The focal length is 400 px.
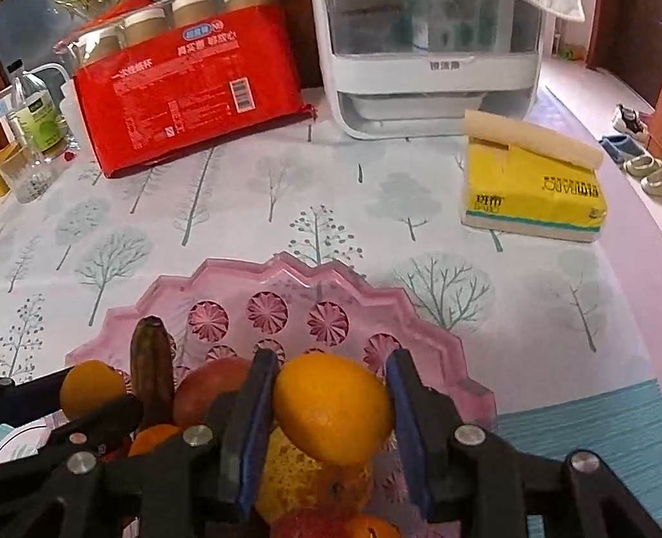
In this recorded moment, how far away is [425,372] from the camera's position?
0.217m

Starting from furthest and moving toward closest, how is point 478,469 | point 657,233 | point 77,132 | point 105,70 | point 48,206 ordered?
point 77,132, point 48,206, point 105,70, point 657,233, point 478,469

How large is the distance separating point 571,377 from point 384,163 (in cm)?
29.3

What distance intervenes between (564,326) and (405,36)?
31.5 centimetres

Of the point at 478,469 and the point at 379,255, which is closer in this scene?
the point at 478,469

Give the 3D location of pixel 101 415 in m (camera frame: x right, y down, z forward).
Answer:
(-0.094, 0.061, 0.135)

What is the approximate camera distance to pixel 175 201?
16.88 inches

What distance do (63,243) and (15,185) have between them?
0.661ft

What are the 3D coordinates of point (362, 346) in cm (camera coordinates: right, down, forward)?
(2.0, 4.9, 24.7)

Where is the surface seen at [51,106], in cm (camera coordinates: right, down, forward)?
(-49.1, -28.0, 52.1)

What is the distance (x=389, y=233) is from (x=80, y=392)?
0.284 m

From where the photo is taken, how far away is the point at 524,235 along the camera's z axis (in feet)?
1.109

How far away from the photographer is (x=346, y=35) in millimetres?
350

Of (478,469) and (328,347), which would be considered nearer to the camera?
(478,469)

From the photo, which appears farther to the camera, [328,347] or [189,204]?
[189,204]

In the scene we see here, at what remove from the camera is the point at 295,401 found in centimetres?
10.4

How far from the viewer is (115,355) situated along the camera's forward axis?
240 millimetres

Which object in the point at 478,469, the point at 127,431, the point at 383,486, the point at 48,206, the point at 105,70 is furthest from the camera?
the point at 48,206

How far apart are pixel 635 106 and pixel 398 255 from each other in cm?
267.1

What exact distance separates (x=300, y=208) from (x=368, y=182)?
0.256ft

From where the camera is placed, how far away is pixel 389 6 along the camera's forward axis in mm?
327

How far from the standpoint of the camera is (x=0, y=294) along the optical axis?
36.8 centimetres

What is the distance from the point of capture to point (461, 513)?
0.222ft
